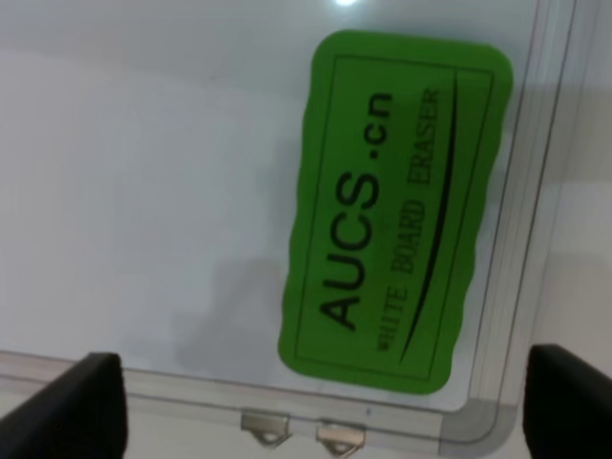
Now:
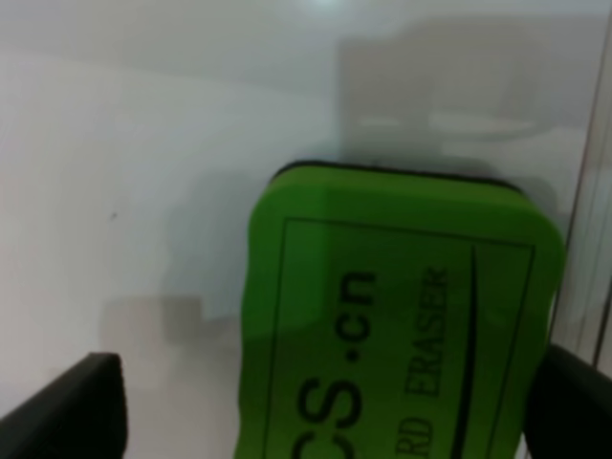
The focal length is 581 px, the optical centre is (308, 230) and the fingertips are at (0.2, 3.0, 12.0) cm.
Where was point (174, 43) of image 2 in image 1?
out of view
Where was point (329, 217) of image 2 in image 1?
[365, 54]
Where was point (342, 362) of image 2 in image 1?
[367, 160]
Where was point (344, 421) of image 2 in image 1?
[366, 203]
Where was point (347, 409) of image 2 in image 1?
[369, 195]
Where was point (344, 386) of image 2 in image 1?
[367, 178]
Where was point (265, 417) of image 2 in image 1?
[314, 202]
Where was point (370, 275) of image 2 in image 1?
[388, 95]
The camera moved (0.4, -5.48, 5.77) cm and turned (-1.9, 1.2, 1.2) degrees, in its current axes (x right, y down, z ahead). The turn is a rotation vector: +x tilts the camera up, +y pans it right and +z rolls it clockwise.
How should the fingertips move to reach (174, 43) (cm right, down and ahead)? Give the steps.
In image 1: out of view, so can't triangulate
Estimated depth ≈ 13.9 cm
Right of the camera = (x − centre x) × depth ÷ focal length = (174 − 308) × 13.9 ÷ 581 = -3.2 cm
Down from the camera = (y − centre y) × depth ÷ focal length = (43 − 230) × 13.9 ÷ 581 = -4.5 cm
Offset = (right, down, depth) − fingertips = (-3.2, -4.5, 13.9) − (0.2, 3.0, 12.0) = (-3.4, -7.5, 1.9) cm
Is that point where the fingertips would close? no
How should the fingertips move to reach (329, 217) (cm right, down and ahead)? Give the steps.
In image 1: (365, 54)
Lens distortion: small
With the camera's turn undone = (365, 54) rotated by (1.9, -1.2, -1.2) degrees = (349, 32)
Disparity in y = 32 − 217 = -185 px
Pixels from centre = 32 − 230 = -198 px
Depth = (focal length × move down − pixels from centre × move ahead) ÷ disparity = (581 × (-5.48) − (-198) × 5.77) ÷ (-185) = (-3183.88 − (-1142.46)) ÷ (-185) = -2041.42 ÷ (-185) = 11.0 cm
Right of the camera = (x − centre x) × depth ÷ focal length = (329 − 308) × 11.0 ÷ 581 = 0.4 cm
Down from the camera = (y − centre y) × depth ÷ focal length = (217 − 230) × 11.0 ÷ 581 = -0.2 cm
Offset = (right, down, depth) − fingertips = (0.4, -0.2, 11.0) − (0.2, 3.0, 12.0) = (0.2, -3.2, -1.0) cm
Is that point where the fingertips would close? no
